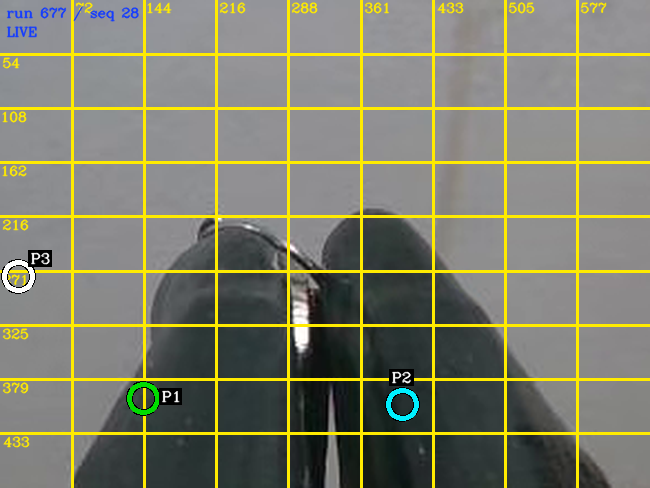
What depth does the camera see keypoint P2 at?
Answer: 6.7 cm
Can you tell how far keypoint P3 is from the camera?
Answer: 52.7 cm
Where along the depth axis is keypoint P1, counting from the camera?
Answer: 6.7 cm
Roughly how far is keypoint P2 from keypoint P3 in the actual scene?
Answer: 49.8 cm
